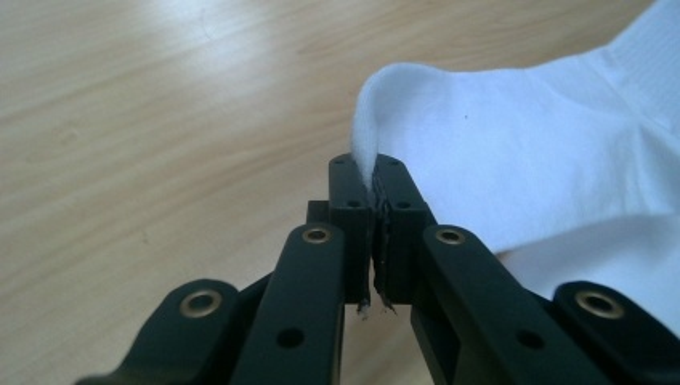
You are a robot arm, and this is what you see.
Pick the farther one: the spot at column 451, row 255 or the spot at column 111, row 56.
The spot at column 111, row 56
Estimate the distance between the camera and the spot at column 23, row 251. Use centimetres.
17.1 cm
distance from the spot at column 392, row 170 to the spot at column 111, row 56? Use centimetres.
24.2 cm
